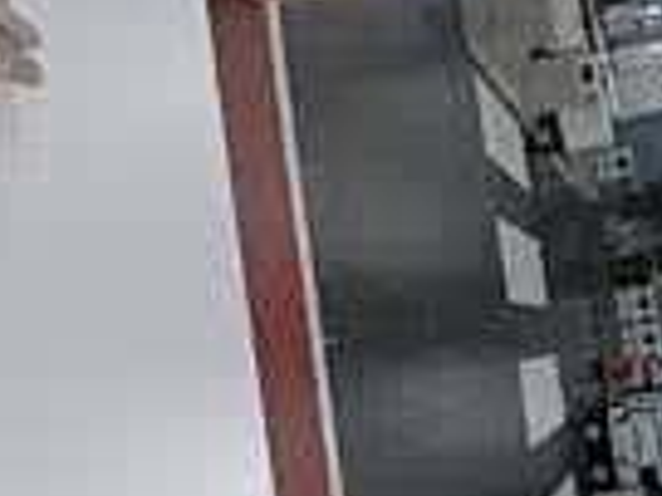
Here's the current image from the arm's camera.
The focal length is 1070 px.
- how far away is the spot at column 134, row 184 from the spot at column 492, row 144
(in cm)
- Around 689.4 cm.
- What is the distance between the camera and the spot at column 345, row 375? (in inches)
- Roughly 140.4 in from the viewpoint.
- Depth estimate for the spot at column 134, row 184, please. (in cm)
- The depth is 50.8 cm.
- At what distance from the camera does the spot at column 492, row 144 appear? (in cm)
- That's 726.2 cm.
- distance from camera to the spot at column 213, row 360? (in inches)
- That's 21.8 in.
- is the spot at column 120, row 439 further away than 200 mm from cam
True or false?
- True
